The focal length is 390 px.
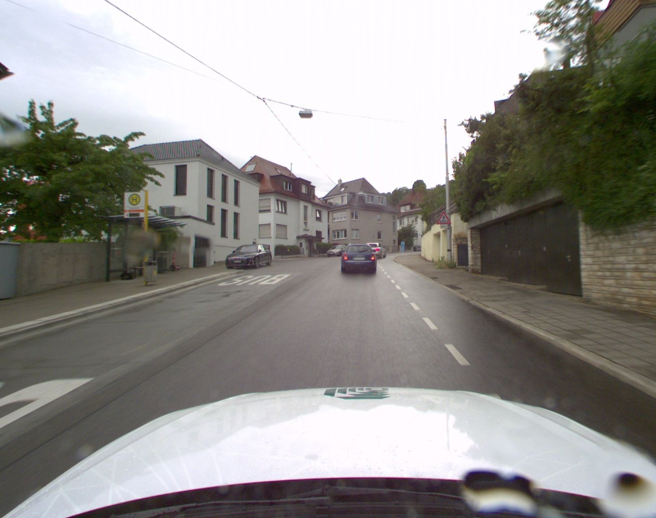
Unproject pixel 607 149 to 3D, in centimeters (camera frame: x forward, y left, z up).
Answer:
(783, -592, 229)

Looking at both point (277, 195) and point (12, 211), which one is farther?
point (277, 195)

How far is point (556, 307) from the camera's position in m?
8.03

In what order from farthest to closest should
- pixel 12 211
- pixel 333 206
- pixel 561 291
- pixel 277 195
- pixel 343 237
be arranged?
pixel 333 206 → pixel 343 237 → pixel 277 195 → pixel 12 211 → pixel 561 291

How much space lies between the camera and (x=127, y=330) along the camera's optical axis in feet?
24.9

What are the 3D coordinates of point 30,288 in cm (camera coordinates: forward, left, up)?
(1346, 960, -91)

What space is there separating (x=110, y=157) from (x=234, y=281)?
304 inches

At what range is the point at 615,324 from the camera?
6.17 m

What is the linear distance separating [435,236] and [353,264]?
38.7 feet

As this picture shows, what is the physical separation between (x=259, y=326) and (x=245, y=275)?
12074mm

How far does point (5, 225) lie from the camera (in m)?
18.4

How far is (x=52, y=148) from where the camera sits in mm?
17105

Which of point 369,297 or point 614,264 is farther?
point 369,297

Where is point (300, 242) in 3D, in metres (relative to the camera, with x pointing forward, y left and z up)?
(51.35, 3.35, 2.17)

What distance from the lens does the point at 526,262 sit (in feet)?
42.6

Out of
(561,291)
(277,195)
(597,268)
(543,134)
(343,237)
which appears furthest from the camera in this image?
(343,237)

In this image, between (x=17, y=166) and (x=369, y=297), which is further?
(x=17, y=166)

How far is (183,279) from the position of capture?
1585 centimetres

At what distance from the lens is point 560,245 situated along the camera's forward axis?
421 inches

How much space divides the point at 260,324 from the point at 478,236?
13.7 metres

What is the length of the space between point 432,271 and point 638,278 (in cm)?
1193

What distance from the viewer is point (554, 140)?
8.76 meters

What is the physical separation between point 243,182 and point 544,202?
29.5m
